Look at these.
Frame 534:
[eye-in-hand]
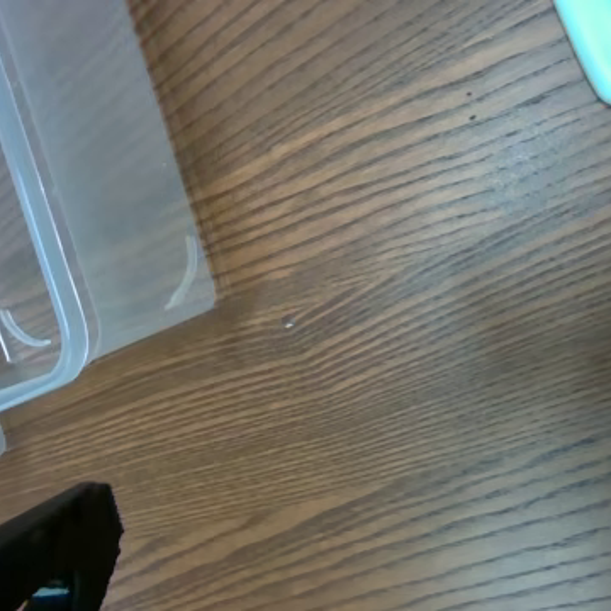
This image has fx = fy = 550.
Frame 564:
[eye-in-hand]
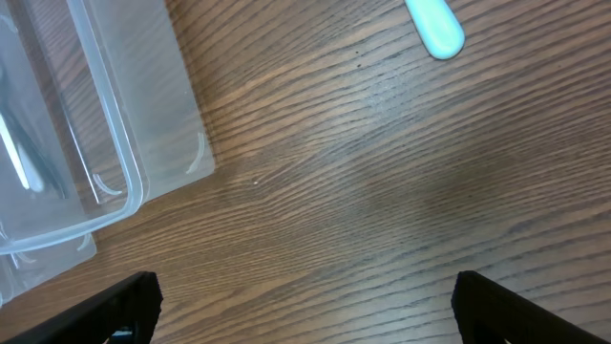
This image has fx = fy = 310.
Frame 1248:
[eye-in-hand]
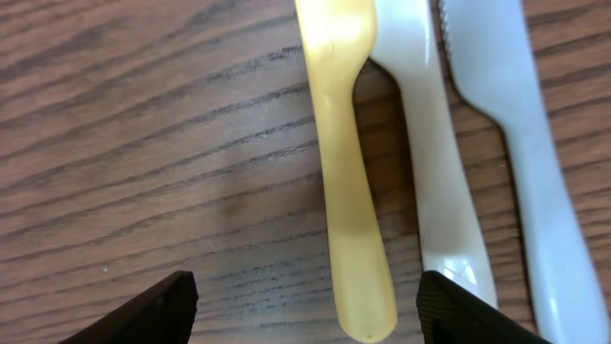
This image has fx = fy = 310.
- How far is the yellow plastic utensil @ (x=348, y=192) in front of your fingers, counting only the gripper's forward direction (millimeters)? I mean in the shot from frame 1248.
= 23
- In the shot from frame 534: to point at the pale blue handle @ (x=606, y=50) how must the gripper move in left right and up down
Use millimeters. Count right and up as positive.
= 83, 72
